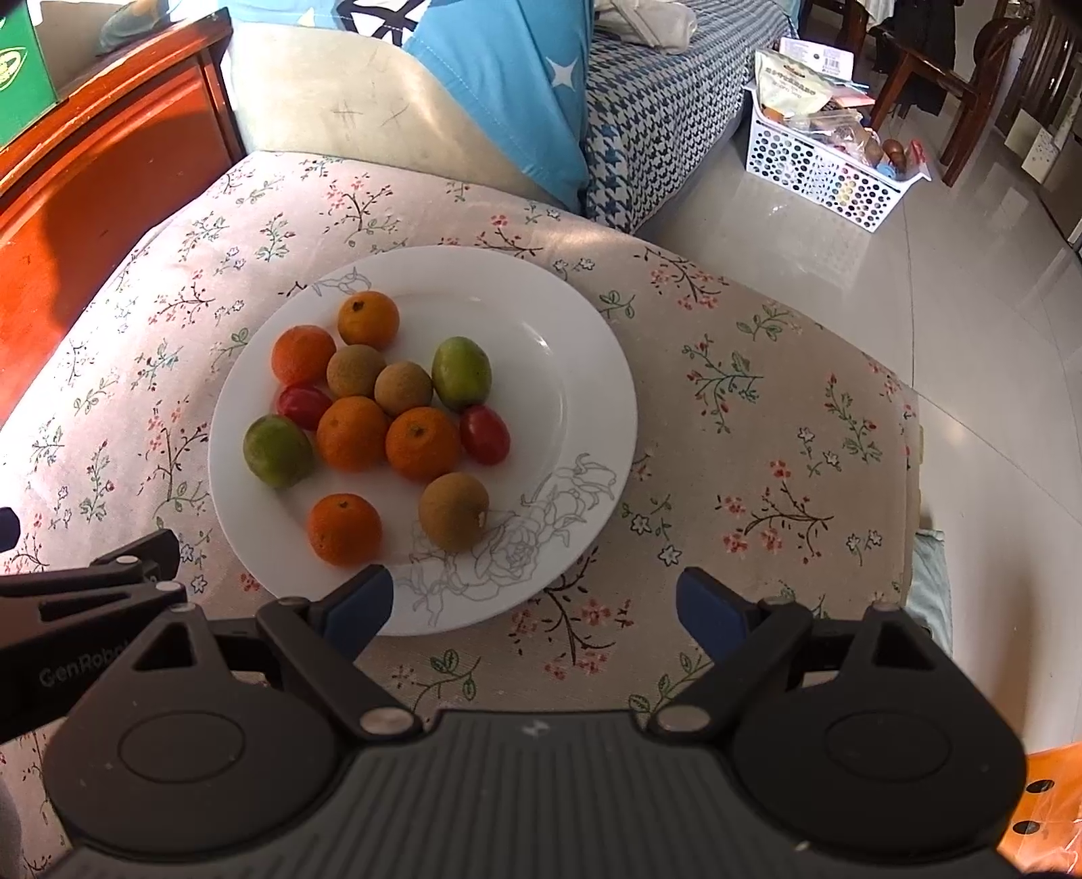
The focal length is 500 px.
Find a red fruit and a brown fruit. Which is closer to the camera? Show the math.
Red fruit: pixel (486, 441), depth: about 20.4 cm
Brown fruit: pixel (452, 511), depth: about 18.3 cm
Comparison: 18.3 < 20.4
Closer to the camera: brown fruit
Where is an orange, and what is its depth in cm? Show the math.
Location: (422, 437)
Endpoints: (388, 460), (456, 428)
Size in pixels = sqrt((456 - 388)^2 + (460 - 428)^2) = 75 px
Physical size: about 3.0 cm
Depth = focal length * physical size / size in pixels = 500 * 3.0 / 75 = 20.0 cm
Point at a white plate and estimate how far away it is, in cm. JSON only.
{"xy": [561, 376], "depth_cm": 23.1}
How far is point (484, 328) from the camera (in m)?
0.247
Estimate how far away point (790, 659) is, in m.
0.070
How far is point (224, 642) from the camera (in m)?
0.071
